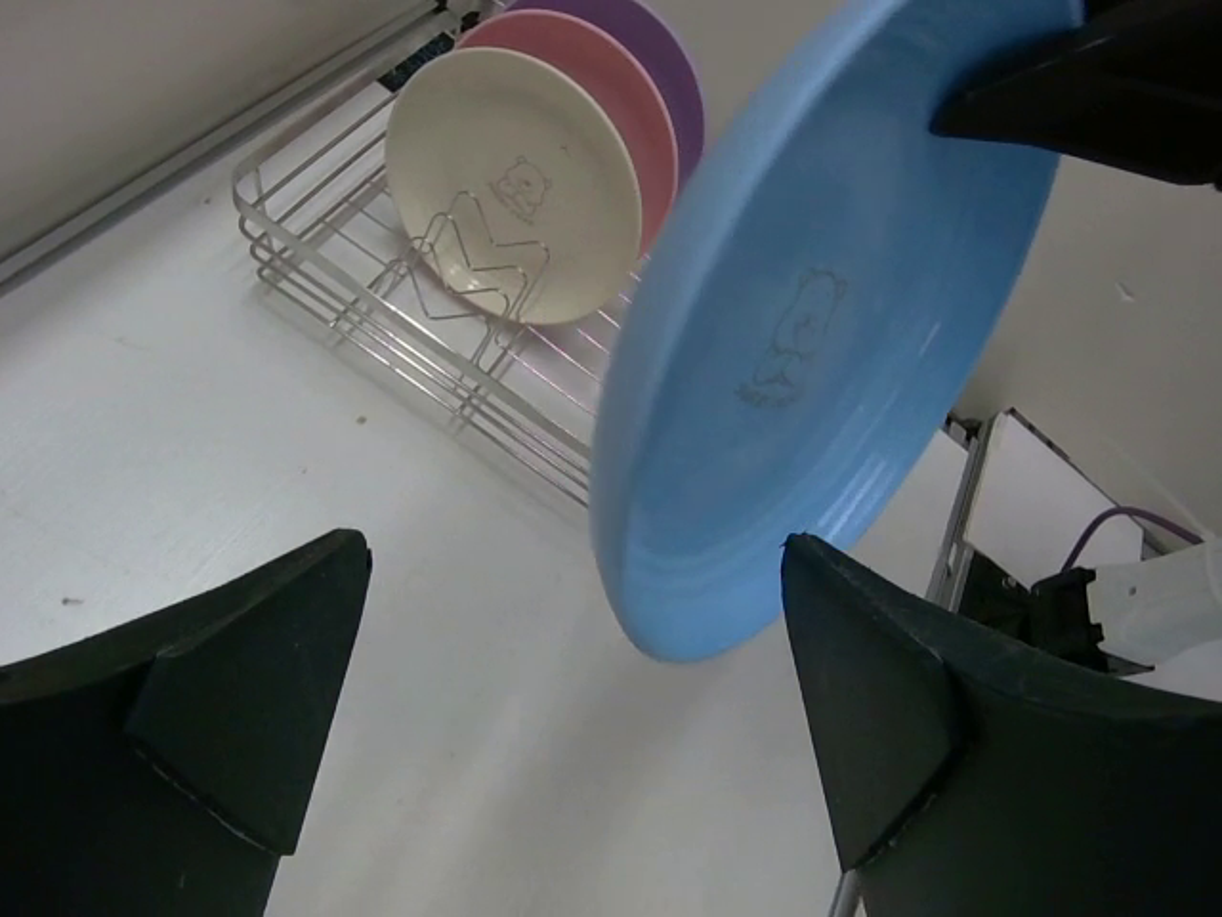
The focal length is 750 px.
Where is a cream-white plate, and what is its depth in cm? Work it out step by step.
Pixel: (499, 144)
Edges: (449, 53), (580, 316)
Span in pixels = sqrt((580 - 449)^2 + (316 - 53)^2) = 294 px
Real span ≈ 19.4 cm
Depth = focal length * real span / span in pixels = 750 * 19.4 / 294 = 49.5 cm
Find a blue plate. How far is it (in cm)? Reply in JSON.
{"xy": [842, 249], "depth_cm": 21.8}
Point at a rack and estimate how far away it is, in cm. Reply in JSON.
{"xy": [516, 386], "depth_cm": 59.8}
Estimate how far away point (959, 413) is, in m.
0.87
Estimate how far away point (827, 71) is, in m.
0.13
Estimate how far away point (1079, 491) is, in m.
0.84
